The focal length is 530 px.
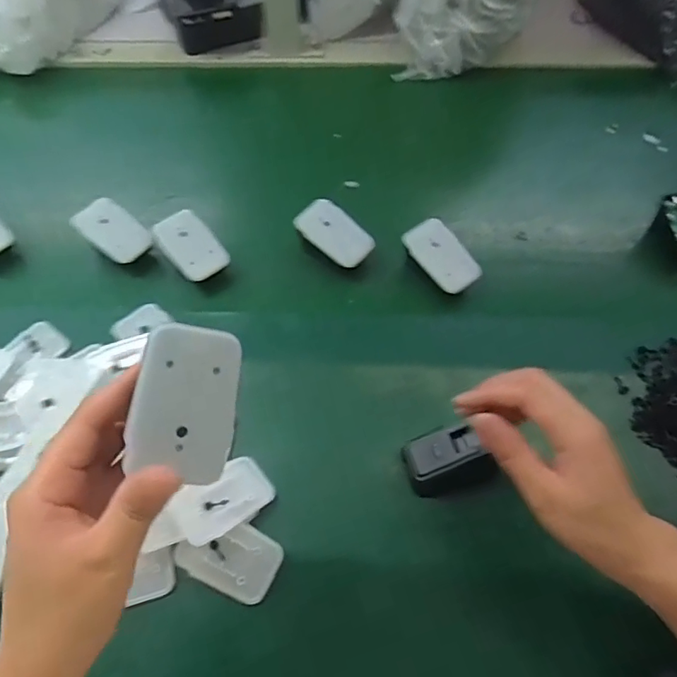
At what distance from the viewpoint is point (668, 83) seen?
641 millimetres

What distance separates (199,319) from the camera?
0.47 m

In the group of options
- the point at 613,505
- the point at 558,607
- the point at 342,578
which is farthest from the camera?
the point at 342,578

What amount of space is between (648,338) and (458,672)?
0.33m

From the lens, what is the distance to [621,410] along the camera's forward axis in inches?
16.78

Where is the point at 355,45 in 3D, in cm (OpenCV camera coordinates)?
(2.2, -37.8, 68.0)

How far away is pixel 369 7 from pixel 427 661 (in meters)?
0.71

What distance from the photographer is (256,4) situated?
24.99 inches

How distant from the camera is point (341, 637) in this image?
412 mm

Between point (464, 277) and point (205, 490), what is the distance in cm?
27.5

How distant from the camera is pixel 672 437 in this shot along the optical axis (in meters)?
0.40

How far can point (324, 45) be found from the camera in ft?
2.24

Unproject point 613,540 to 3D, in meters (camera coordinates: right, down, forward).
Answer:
(0.149, 0.110, 0.286)

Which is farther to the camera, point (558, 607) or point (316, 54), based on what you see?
point (316, 54)

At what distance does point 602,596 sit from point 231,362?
0.28 meters

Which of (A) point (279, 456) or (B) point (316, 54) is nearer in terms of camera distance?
(A) point (279, 456)

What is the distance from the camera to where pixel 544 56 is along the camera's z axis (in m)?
0.71

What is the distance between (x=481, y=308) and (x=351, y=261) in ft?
0.42

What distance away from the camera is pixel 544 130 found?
747 millimetres

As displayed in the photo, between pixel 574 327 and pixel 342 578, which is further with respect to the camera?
pixel 574 327

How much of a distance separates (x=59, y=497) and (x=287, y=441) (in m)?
0.25

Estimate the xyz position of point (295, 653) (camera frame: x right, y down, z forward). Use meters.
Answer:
(-0.034, 0.243, 0.406)

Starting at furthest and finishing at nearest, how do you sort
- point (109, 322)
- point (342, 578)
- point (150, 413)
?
1. point (109, 322)
2. point (342, 578)
3. point (150, 413)
